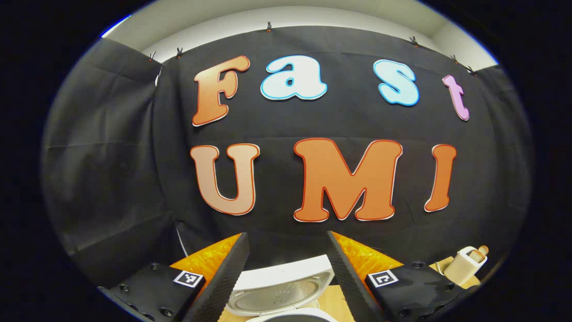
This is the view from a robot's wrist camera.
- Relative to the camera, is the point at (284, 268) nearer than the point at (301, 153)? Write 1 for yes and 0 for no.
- 1
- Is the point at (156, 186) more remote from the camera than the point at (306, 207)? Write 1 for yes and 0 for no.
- 1
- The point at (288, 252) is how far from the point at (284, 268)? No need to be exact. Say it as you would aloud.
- Thirty-seven centimetres
